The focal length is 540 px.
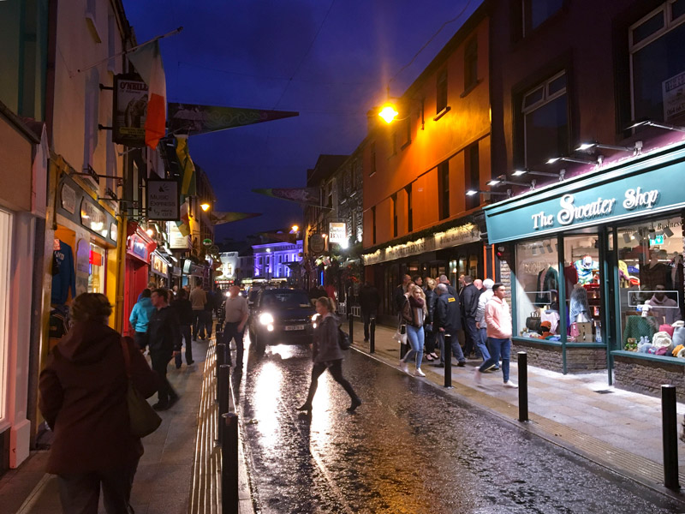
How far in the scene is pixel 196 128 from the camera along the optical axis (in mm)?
13516

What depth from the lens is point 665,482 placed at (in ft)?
15.9

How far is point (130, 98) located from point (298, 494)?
833cm

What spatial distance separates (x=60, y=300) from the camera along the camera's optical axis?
287 inches

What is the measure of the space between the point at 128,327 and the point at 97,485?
1344cm

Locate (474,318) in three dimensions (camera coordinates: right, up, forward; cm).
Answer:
(314, -145, 1279)

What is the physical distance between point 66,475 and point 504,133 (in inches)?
508

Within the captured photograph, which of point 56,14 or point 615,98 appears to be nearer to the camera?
point 56,14

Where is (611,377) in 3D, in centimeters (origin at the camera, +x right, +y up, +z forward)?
(503, -225, 1005)

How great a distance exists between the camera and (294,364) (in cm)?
1281

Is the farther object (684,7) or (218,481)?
(684,7)

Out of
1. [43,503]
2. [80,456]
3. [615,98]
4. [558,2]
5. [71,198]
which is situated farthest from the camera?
[558,2]

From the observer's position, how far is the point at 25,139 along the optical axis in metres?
5.54

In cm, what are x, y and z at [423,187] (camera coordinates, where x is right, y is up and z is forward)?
(291, 251, 1936)

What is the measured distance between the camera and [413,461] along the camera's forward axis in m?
5.65

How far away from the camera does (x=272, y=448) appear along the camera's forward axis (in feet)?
20.1

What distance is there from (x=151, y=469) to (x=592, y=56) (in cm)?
1042

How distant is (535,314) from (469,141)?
543 centimetres

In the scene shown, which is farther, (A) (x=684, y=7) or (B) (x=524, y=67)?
(B) (x=524, y=67)

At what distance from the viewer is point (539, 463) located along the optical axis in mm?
5578

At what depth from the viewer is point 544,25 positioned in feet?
39.4

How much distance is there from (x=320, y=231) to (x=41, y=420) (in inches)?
1368

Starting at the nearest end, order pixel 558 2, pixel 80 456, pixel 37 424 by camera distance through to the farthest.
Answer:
pixel 80 456, pixel 37 424, pixel 558 2
